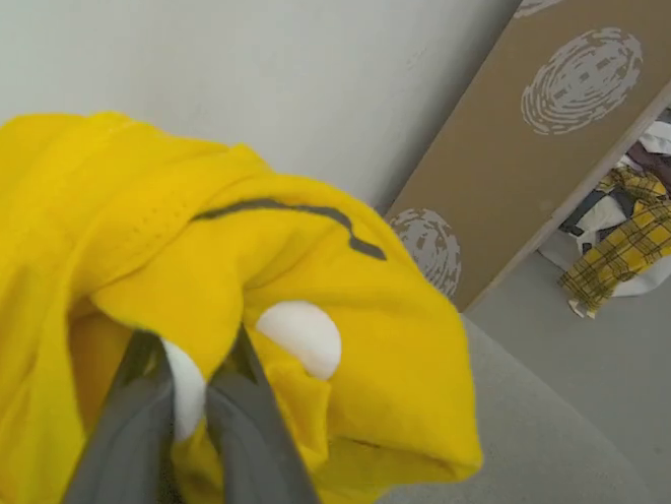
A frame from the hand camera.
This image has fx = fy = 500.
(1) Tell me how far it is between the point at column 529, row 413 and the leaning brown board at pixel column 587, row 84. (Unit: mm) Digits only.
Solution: 571
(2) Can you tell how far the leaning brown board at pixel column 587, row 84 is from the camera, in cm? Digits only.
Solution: 85.1
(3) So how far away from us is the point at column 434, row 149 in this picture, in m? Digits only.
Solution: 1.014
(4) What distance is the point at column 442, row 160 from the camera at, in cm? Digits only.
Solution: 101.4
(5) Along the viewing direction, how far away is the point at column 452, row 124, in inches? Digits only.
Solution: 38.6
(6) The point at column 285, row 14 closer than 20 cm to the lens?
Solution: nope
